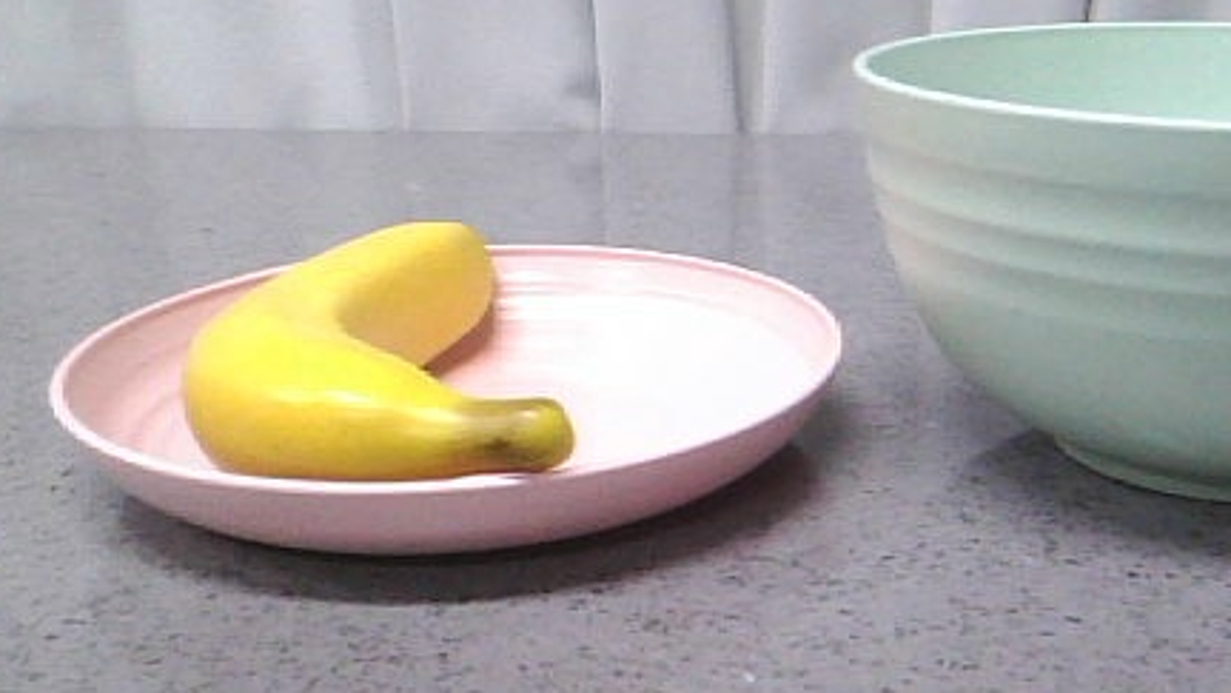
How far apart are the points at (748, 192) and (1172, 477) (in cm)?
58.1
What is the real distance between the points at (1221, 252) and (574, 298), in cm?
24.2
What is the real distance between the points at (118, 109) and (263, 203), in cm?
9.6
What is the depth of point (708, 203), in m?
0.852
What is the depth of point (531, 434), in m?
0.278
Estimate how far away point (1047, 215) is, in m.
0.281
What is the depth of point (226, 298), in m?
0.414
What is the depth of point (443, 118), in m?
0.834
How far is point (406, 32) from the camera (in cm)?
81.7
